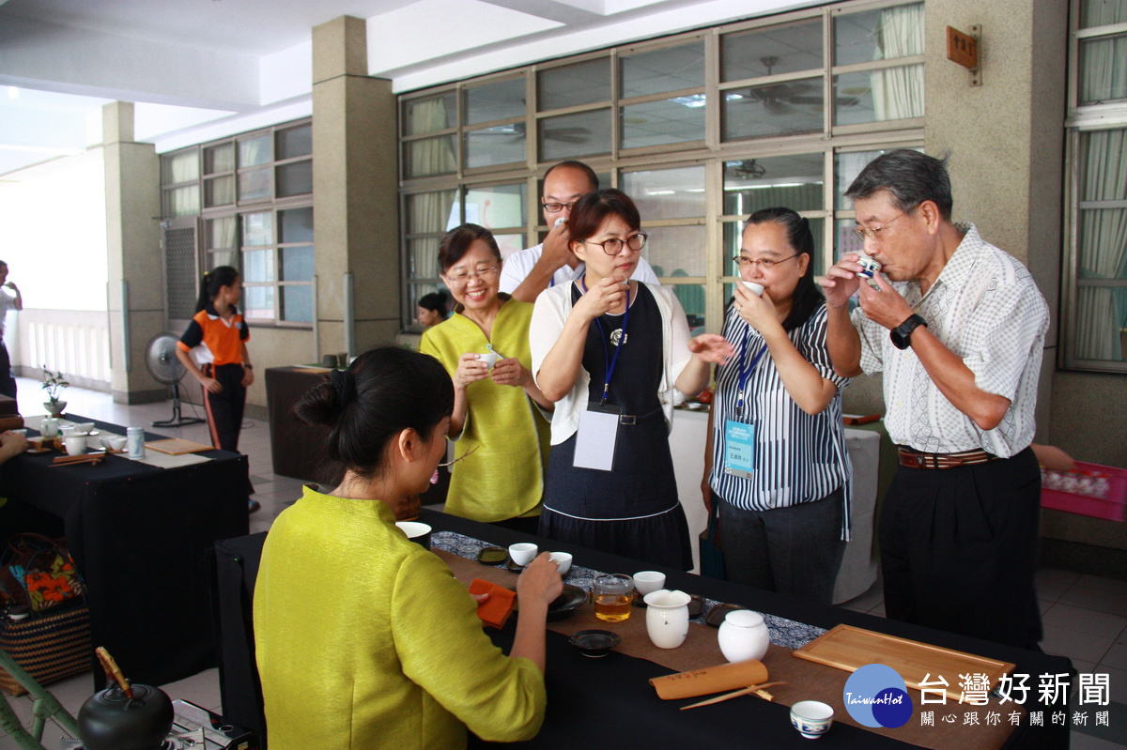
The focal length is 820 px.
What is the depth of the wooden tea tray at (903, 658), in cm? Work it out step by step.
Opposite edges: (805, 645), (993, 688)
True size: about 31.7 cm
Size in pixels = sqrt((993 - 805)^2 + (688 - 645)^2) = 193 px
Depth = focal length * true size / size in pixels = 820 * 31.7 / 193 = 134.7 cm
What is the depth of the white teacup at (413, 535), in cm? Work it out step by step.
Opposite edges: (396, 522), (430, 540)
True size: about 8.6 cm
Size in pixels = sqrt((430 - 396)^2 + (540 - 522)^2) = 38 px
Depth = focal length * true size / size in pixels = 820 * 8.6 / 38 = 185.6 cm
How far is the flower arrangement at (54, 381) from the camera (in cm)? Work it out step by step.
Opposite edges: (41, 367), (59, 399)
True size: about 18.1 cm
Size in pixels = sqrt((59 - 41)^2 + (399 - 367)^2) = 37 px
Depth = focal length * true size / size in pixels = 820 * 18.1 / 37 = 401.1 cm
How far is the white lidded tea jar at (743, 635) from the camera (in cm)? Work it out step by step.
Opposite edges: (742, 609), (742, 661)
True size: about 8.5 cm
Size in pixels = 661 - 609 = 52 px
Depth = focal length * true size / size in pixels = 820 * 8.5 / 52 = 134.0 cm
